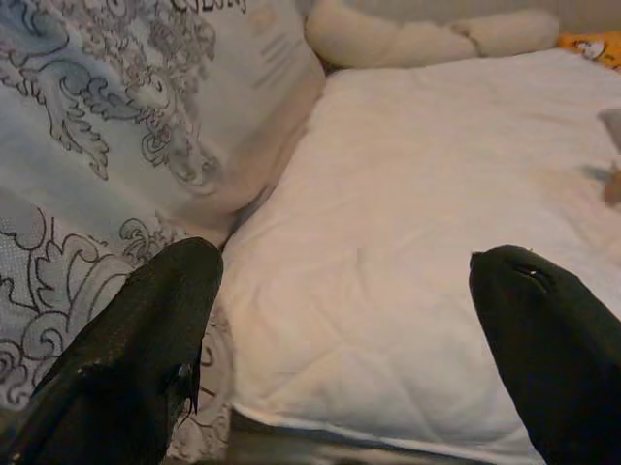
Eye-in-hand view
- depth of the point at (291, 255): 19 inches
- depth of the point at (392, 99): 38 inches
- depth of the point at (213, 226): 20 inches
